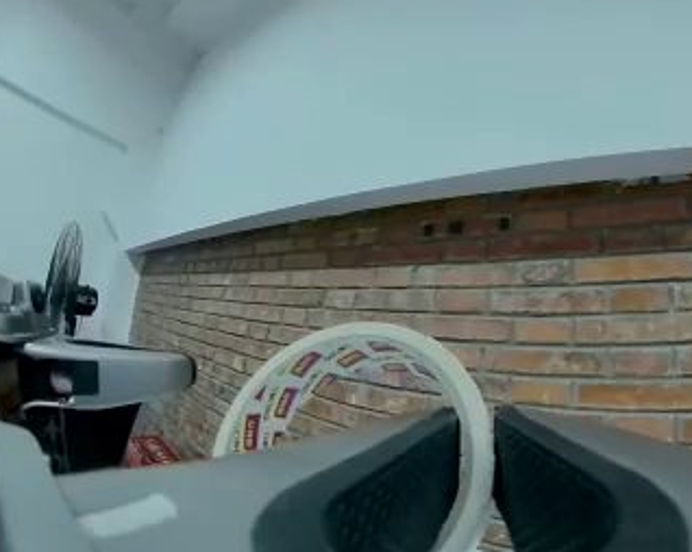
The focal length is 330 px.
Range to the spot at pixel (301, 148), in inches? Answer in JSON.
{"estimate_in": 41.0}
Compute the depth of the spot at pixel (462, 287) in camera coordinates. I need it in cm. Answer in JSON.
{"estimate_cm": 70.2}
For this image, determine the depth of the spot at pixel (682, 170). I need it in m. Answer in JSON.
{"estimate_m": 0.357}
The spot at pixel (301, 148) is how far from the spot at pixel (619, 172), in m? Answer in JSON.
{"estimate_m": 0.905}
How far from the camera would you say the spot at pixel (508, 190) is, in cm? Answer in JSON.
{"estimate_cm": 61.6}
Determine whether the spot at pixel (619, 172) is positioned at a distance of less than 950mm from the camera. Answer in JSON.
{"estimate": true}
